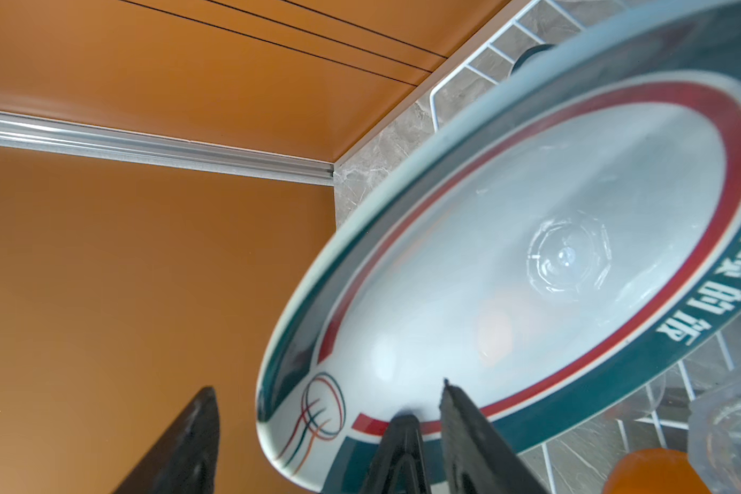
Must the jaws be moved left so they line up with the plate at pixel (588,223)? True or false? false
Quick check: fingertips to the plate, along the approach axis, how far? 48 mm
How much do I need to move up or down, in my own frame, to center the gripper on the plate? up by 23 mm
